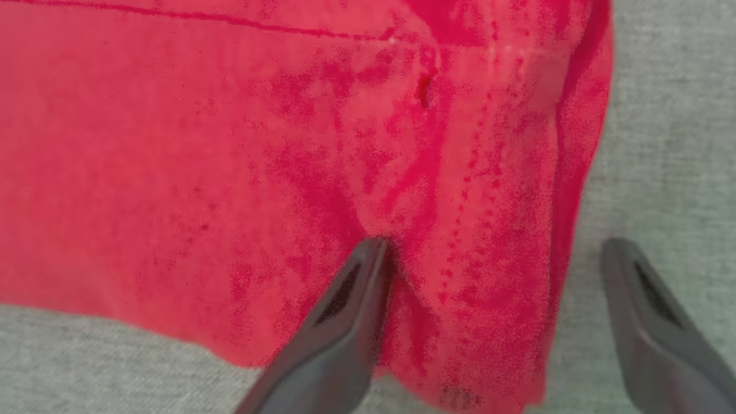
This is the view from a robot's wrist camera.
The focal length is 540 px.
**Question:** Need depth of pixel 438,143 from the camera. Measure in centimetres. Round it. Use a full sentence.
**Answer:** The camera is separated from pixel 438,143 by 10 centimetres.

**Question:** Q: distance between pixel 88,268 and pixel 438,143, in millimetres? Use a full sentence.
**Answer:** Pixel 88,268 and pixel 438,143 sit about 72 millimetres from each other.

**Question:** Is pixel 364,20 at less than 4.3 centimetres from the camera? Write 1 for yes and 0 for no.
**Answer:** 0

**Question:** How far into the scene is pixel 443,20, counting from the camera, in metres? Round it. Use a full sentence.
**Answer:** Pixel 443,20 has a depth from the camera of 0.10 metres.

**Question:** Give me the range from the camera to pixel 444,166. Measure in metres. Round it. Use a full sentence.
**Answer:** Looking through the camera, pixel 444,166 is about 0.10 metres away.

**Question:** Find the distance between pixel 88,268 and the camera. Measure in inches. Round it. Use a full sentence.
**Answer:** The range from the camera to pixel 88,268 is 5 inches.

